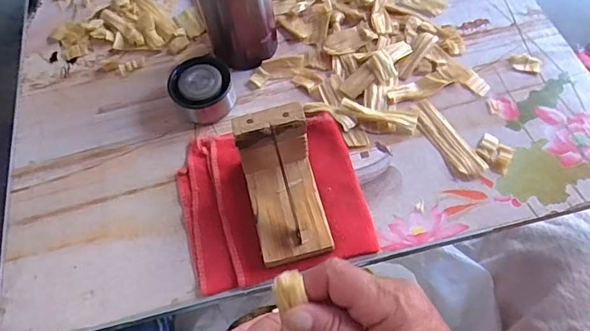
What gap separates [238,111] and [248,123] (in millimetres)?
119

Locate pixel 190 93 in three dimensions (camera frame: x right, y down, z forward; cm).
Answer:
(-10.4, -7.1, 45.8)

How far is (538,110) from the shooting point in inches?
18.28

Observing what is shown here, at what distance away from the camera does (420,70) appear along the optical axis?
496 millimetres

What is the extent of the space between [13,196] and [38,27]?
25.2 centimetres

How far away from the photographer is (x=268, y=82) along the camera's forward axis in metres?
0.50

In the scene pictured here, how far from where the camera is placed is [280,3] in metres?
0.56

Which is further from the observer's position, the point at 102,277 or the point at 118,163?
the point at 118,163

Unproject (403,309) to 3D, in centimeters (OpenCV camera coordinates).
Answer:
(5.5, 7.2, 23.0)

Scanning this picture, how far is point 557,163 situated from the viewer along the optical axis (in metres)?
0.43

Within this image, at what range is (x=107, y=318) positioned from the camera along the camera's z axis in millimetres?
393

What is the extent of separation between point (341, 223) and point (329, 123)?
0.10 metres

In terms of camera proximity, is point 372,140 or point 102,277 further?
point 372,140

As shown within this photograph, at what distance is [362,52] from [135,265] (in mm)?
320

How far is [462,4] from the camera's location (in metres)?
0.55

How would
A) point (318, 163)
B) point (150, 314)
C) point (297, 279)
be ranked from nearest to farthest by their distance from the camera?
point (297, 279)
point (150, 314)
point (318, 163)

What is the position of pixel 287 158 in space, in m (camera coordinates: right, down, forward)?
(-0.007, -0.006, 0.410)

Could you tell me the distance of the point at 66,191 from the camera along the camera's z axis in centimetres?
45.6

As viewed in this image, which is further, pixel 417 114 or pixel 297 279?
pixel 417 114

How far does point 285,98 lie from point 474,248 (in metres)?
0.36

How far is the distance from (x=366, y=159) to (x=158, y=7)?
0.34 m

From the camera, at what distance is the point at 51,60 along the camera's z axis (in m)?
0.56

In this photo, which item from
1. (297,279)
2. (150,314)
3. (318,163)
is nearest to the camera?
(297,279)
